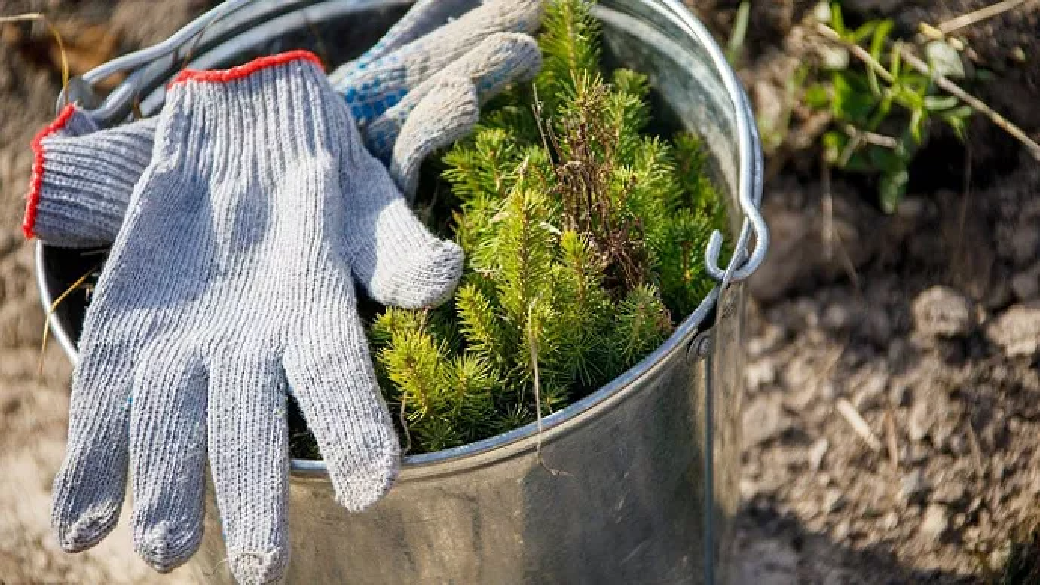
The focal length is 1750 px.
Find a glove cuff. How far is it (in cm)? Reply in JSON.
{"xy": [83, 180], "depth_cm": 79.4}
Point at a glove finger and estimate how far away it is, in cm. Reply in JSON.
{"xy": [169, 454], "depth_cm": 72.5}
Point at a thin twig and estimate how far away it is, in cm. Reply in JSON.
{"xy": [537, 392], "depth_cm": 70.8}
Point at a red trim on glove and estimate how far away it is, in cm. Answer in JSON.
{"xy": [246, 68], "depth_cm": 82.2}
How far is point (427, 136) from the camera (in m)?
0.817
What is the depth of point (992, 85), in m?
1.030
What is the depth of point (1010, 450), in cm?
99.0
